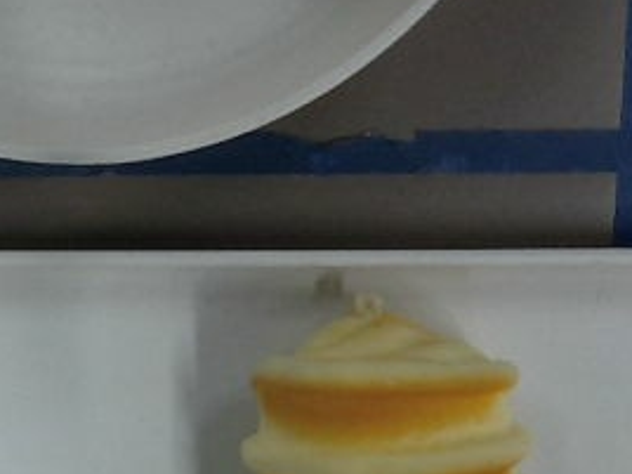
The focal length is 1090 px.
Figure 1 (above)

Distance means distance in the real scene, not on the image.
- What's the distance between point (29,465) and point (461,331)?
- approximately 11.1 centimeters
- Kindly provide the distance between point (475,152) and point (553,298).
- approximately 3.9 centimeters
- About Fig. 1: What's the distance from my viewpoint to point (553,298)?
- approximately 26.2 centimeters
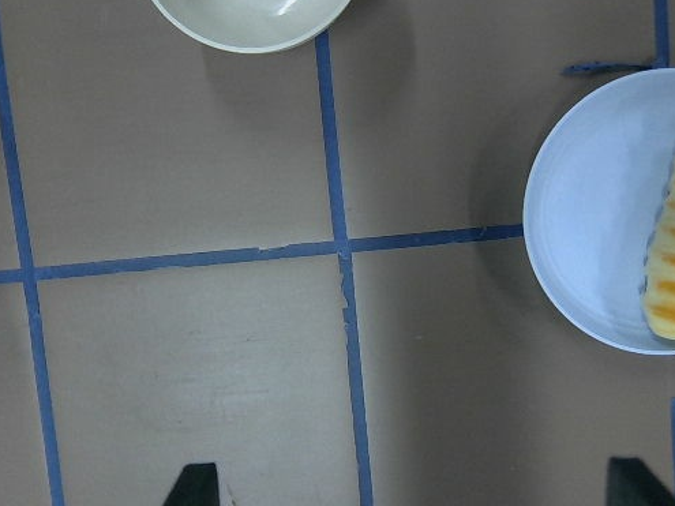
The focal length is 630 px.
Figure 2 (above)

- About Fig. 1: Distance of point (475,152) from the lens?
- approximately 25.7 centimeters
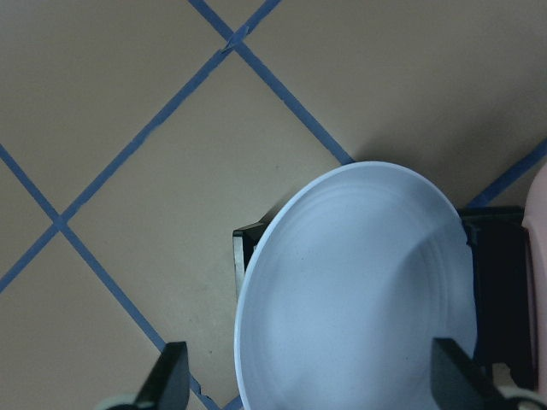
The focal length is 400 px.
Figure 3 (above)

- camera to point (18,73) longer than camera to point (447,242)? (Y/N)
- Y
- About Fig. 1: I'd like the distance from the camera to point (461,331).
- approximately 26.3 centimeters
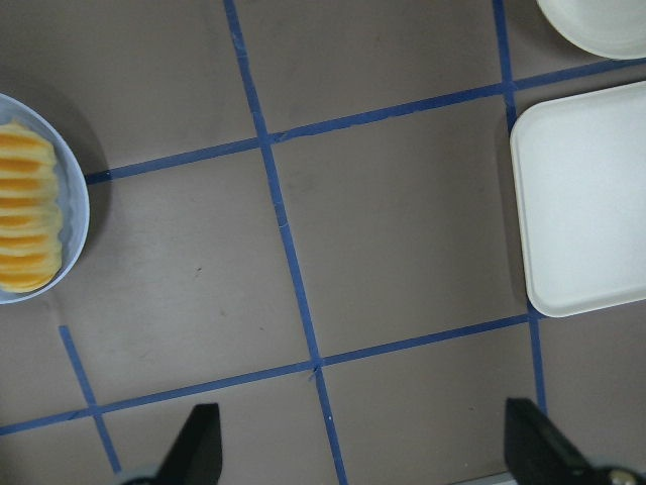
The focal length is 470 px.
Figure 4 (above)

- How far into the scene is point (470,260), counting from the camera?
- approximately 48.6 centimeters
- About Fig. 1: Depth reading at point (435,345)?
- approximately 24.0 centimeters
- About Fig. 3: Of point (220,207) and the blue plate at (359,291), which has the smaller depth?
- the blue plate at (359,291)
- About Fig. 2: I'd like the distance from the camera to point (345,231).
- approximately 47.5 centimeters
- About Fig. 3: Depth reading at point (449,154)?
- approximately 31.0 centimeters
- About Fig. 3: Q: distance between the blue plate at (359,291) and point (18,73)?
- approximately 37.6 centimeters
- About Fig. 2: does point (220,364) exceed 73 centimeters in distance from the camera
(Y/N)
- N
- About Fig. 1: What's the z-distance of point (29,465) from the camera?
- approximately 26.3 centimeters
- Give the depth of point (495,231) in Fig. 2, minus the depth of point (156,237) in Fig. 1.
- 21.1 centimeters
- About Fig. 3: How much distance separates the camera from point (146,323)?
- approximately 36.7 centimeters
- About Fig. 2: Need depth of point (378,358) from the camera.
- approximately 48.3 centimeters
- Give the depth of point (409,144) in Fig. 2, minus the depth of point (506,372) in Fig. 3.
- 17.0 centimeters
